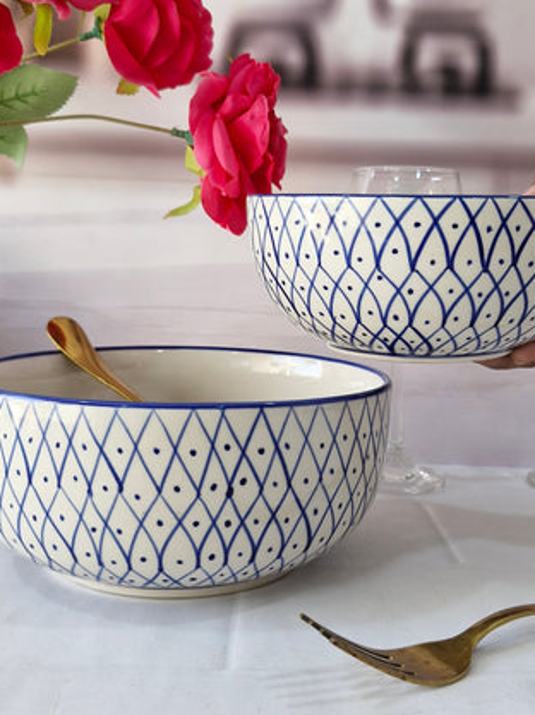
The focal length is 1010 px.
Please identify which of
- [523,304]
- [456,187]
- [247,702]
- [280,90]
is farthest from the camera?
[280,90]

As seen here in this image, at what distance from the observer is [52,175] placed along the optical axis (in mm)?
982

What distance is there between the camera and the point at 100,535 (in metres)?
0.53

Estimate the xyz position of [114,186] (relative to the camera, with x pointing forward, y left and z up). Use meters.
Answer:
(0.98, 0.15, 0.17)

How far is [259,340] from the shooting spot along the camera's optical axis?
979 mm

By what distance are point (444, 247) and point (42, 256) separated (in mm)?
558

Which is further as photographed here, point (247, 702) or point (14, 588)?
point (14, 588)

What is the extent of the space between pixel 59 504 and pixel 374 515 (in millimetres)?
314

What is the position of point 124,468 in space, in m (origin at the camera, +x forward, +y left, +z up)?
(0.52, 0.07, -0.06)

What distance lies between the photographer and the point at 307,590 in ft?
1.98

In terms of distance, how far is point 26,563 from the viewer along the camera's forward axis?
0.65 metres

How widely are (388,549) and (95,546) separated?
0.24m

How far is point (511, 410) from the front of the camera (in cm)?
95

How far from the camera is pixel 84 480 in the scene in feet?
1.72

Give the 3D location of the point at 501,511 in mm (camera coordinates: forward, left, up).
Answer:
(802, -186, -123)

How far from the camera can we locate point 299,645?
526mm

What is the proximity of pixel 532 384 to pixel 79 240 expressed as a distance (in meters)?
0.46

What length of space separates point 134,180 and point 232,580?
53 cm

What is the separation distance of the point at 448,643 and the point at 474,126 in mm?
566

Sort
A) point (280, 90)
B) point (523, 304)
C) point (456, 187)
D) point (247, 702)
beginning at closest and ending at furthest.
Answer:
point (247, 702) < point (523, 304) < point (456, 187) < point (280, 90)

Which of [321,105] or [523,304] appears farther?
[321,105]

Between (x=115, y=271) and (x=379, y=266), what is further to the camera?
(x=115, y=271)

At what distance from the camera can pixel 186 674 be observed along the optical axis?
1.61 ft
